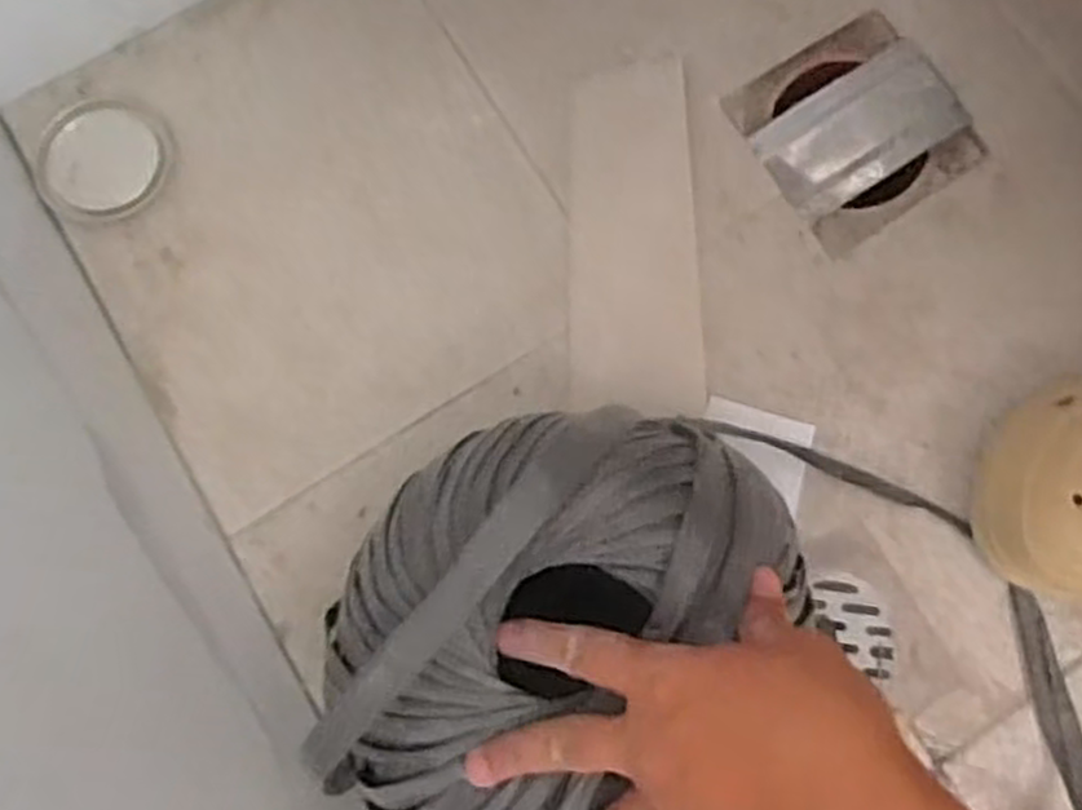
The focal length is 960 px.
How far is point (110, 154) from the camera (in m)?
0.561
